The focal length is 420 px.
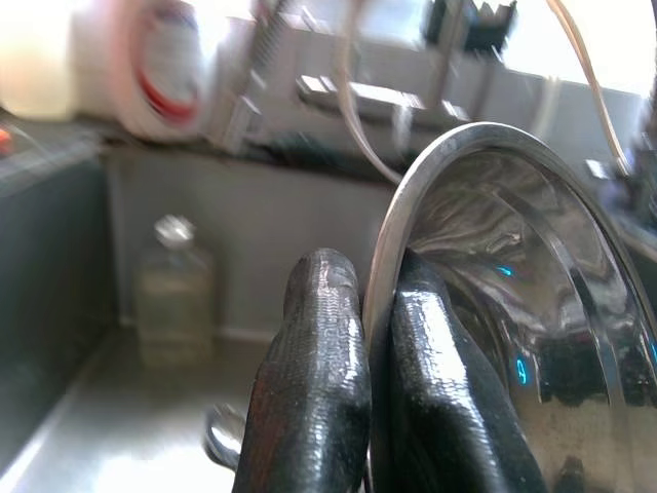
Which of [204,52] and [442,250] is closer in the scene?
[442,250]

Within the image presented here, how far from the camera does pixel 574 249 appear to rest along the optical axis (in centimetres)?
15.4

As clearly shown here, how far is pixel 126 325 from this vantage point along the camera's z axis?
0.454 metres

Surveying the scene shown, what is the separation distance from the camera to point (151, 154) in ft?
1.298

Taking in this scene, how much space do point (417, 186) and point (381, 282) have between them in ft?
0.081

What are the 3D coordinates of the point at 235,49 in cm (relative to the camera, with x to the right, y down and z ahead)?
(-9.8, -20.3, 41.7)

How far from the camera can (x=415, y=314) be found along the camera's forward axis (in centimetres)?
6.8

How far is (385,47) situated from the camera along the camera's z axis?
415mm

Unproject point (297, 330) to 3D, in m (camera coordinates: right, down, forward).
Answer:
(-0.005, 0.013, 0.064)

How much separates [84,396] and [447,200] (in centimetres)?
39.4

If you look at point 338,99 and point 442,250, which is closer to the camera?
point 442,250

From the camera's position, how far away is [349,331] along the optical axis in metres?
0.063

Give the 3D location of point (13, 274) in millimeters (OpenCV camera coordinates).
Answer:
(-224, 20, 287)

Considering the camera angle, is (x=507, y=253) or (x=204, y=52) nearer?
(x=507, y=253)

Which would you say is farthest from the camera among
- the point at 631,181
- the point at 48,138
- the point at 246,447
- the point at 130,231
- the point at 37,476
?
the point at 130,231

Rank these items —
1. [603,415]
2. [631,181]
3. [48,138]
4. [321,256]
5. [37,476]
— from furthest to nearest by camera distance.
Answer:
[48,138] → [37,476] → [631,181] → [603,415] → [321,256]

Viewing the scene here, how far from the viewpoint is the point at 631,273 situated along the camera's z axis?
5.82 inches

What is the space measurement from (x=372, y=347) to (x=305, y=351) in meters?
0.015

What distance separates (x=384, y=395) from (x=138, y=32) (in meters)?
0.401

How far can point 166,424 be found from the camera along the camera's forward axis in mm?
371

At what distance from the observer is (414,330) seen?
66 millimetres

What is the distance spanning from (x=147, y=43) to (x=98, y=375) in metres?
0.318

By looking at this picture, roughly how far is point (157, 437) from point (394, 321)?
36.8 centimetres
